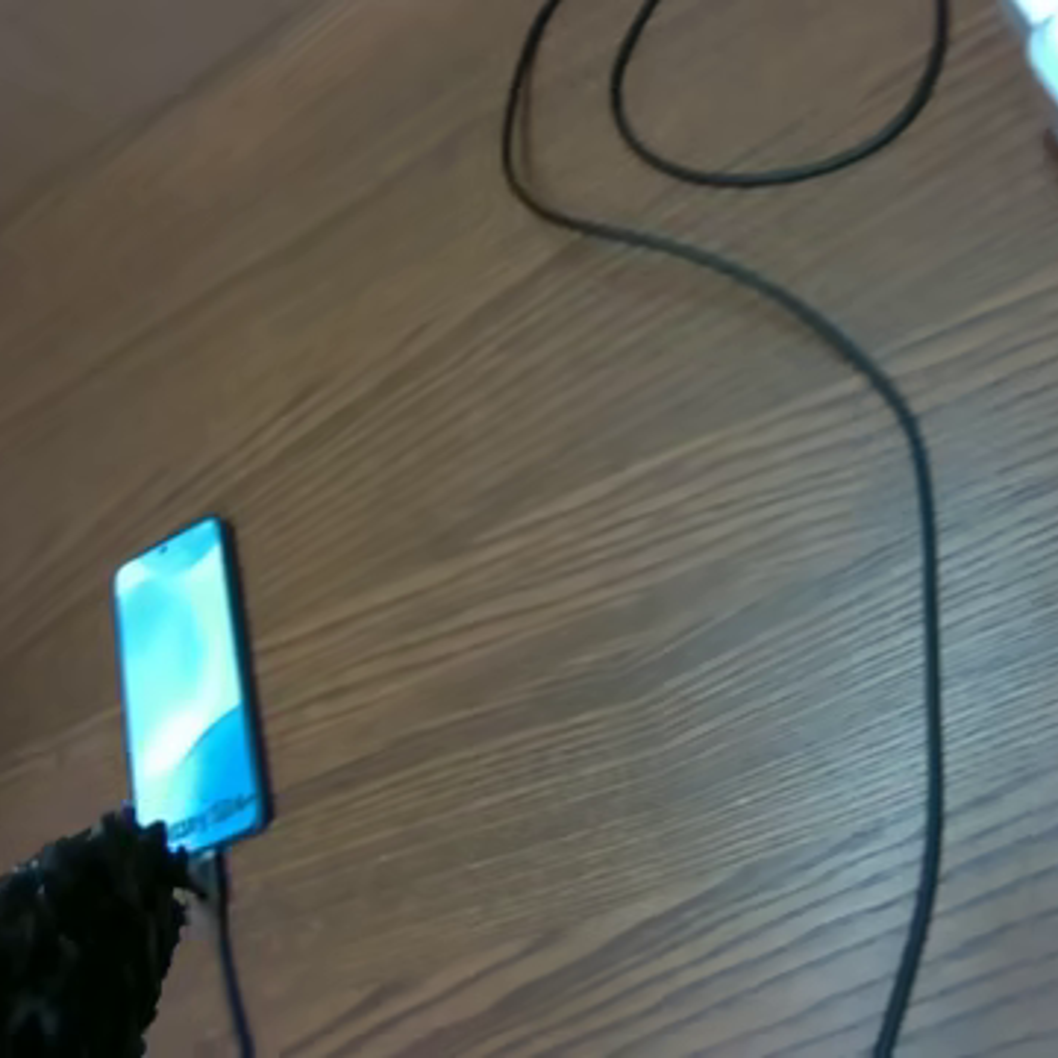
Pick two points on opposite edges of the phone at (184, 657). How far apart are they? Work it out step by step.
Actual size ≈ 15.4 cm
Opposite edges: (170, 537), (206, 847)
Apparent size = √((206 - 170)² + (847 - 537)²) = 312 px
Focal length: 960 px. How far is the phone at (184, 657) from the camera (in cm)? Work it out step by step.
Depth = focal length × actual size / apparent size = 960 × 15.4 / 312 = 47.4 cm
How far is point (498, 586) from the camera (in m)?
0.409
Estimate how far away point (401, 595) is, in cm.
42.7
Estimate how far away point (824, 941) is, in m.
0.323
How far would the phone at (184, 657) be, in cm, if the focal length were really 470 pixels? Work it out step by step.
Depth = focal length × actual size / apparent size = 470 × 15.4 / 312 = 23.2 cm
